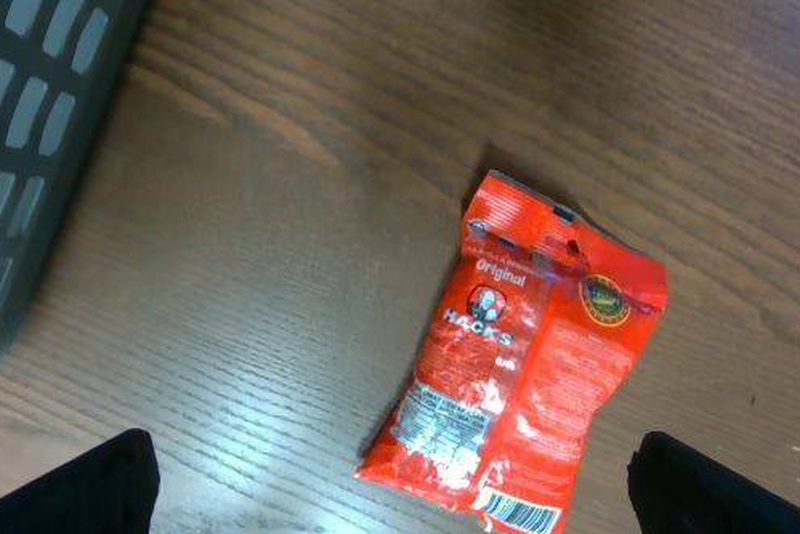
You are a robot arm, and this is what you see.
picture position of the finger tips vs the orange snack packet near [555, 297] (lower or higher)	Lower
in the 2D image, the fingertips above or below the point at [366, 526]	Above
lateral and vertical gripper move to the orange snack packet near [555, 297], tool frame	Right 7.8 centimetres; down 4.4 centimetres
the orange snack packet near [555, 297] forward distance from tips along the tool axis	14.5 centimetres
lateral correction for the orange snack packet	Right 7.8 centimetres
